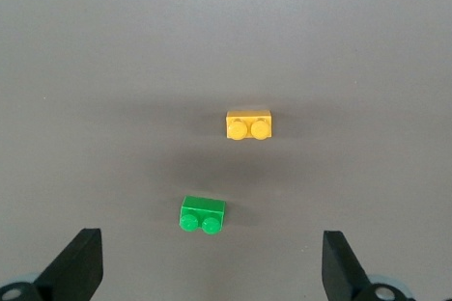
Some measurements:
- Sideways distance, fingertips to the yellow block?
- Right 1.9 cm
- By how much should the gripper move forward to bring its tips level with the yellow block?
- 35.0 cm
